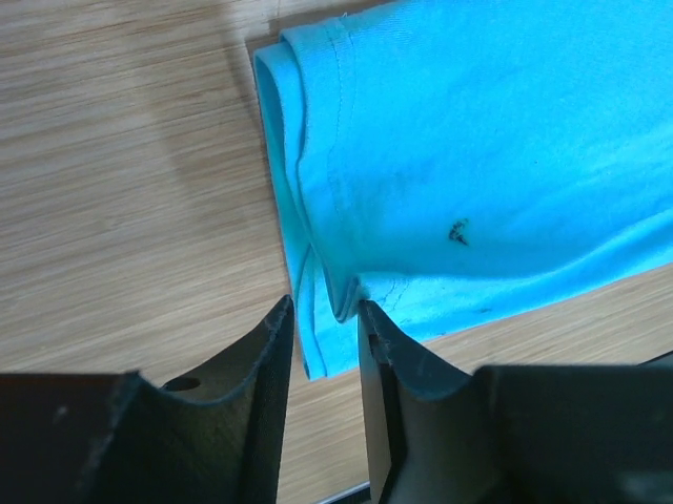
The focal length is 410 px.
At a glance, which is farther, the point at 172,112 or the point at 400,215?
the point at 400,215

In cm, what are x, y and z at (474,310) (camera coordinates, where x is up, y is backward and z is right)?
(-3.3, -24.5, 8.1)

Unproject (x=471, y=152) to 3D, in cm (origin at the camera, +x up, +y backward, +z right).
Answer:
(4.3, -17.5, 5.7)

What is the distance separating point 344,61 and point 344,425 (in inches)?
9.84

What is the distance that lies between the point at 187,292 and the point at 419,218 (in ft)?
0.350

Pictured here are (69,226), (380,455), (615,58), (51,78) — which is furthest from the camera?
(615,58)

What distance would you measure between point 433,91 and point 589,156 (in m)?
0.097

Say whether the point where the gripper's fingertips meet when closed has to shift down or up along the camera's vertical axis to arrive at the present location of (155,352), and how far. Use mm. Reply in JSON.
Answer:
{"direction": "down", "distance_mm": 28}

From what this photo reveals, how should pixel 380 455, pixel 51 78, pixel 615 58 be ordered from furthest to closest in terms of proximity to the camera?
pixel 615 58 → pixel 51 78 → pixel 380 455

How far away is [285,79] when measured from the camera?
0.412 feet

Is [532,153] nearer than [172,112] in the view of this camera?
No

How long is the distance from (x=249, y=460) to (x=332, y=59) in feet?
0.376

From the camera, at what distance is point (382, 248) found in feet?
0.614

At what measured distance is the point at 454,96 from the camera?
15.6cm

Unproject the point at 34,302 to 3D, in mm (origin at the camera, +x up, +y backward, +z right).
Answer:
(-19, -157, -116)

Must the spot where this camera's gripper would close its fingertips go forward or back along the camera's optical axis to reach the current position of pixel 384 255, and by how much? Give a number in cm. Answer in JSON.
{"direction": "forward", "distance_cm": 4.0}

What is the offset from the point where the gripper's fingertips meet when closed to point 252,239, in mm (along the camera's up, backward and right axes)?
(24, -23, -32)

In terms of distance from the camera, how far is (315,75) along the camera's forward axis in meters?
0.128

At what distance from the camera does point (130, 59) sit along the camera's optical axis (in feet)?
0.391

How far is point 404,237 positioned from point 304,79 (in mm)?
88

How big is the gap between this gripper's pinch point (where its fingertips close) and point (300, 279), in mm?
41

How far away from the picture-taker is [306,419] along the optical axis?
0.276m

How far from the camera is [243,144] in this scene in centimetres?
14.6

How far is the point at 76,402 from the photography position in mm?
33

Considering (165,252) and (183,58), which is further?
(165,252)

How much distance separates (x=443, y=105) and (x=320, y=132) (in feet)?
0.168

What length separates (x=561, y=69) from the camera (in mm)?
164
